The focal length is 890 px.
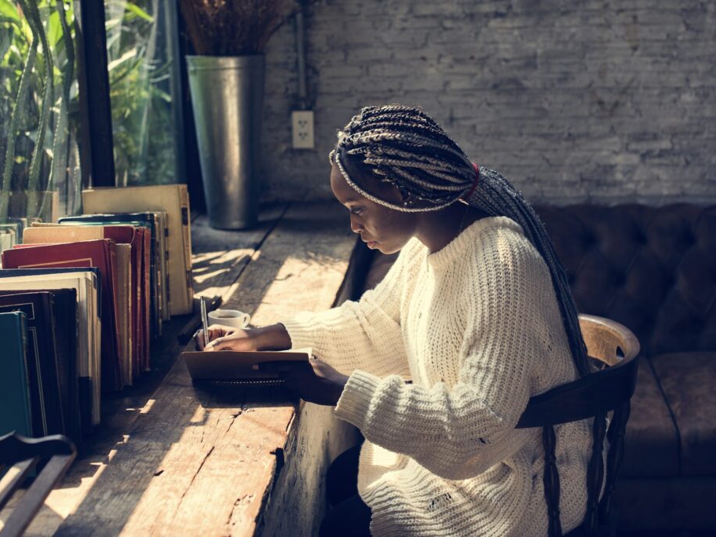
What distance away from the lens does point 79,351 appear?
157 centimetres

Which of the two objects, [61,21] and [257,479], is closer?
[257,479]

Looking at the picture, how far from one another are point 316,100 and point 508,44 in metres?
0.80

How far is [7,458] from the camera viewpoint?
4.08 feet

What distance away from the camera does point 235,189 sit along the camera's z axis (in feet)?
10.5

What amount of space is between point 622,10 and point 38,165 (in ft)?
7.61

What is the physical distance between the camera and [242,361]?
5.36 feet

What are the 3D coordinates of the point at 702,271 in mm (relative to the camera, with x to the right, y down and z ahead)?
(1159, 9, 2986)

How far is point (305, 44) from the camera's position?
11.7 ft

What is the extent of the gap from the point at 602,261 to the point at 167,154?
1669mm

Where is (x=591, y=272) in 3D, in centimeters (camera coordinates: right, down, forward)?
(79, 1, 300)

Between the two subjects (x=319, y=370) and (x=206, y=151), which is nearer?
(x=319, y=370)

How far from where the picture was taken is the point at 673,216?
306 cm

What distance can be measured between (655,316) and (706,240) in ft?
1.01

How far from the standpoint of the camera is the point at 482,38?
3.52m

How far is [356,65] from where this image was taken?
11.8 feet

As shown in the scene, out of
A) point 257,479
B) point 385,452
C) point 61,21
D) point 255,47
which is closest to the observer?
point 257,479

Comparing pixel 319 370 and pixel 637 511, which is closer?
pixel 319 370

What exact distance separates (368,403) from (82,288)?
54cm

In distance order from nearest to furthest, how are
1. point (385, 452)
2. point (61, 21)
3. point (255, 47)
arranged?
point (385, 452) → point (61, 21) → point (255, 47)

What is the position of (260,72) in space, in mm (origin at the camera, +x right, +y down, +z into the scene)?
(-345, -691, 3162)

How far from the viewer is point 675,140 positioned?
11.7 ft

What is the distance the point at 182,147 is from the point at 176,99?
7.7 inches
